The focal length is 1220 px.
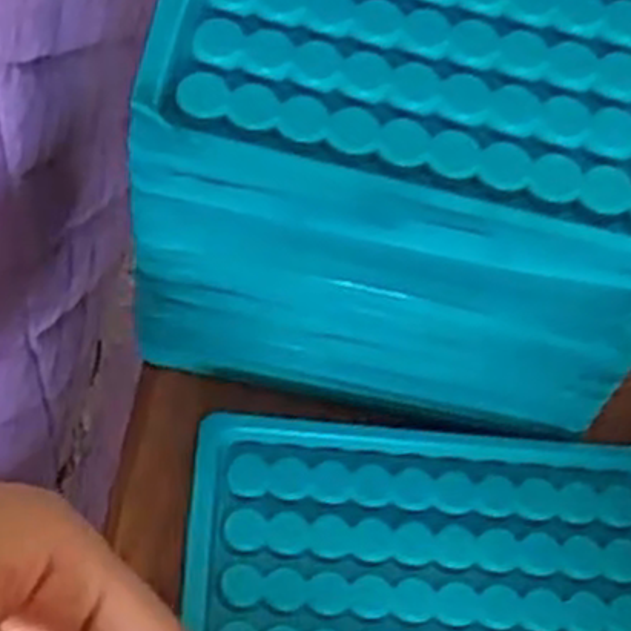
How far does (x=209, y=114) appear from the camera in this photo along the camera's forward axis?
10.70 inches

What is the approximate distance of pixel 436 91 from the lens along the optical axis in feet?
0.923

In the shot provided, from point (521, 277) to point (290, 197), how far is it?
56 mm

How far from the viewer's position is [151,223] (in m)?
0.295

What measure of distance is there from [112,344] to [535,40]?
0.913 feet

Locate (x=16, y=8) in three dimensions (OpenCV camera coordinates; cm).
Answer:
(-7.1, -7.3, 28.5)

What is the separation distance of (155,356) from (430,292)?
0.095 m

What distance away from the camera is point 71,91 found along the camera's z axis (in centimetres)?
34.8

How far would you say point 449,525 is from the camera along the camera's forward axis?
0.335 meters

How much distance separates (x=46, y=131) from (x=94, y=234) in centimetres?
10.4

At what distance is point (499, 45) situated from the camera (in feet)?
0.945

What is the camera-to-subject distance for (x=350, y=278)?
30.1cm

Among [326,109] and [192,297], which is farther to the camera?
[192,297]

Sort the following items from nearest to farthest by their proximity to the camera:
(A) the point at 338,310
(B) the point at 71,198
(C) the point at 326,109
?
1. (C) the point at 326,109
2. (A) the point at 338,310
3. (B) the point at 71,198

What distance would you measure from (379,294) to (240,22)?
0.074 meters

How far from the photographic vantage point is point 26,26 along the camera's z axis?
0.972 feet

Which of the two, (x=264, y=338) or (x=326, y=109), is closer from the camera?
(x=326, y=109)

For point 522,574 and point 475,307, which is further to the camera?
point 522,574

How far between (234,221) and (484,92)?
6.4cm

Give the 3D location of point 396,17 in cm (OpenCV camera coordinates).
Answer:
(1.9, -6.9, 28.7)

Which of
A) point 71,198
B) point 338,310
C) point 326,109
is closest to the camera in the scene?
point 326,109

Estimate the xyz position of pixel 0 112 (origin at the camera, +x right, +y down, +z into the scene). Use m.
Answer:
(-0.077, -0.050, 0.296)

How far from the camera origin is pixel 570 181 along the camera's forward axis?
0.275 m
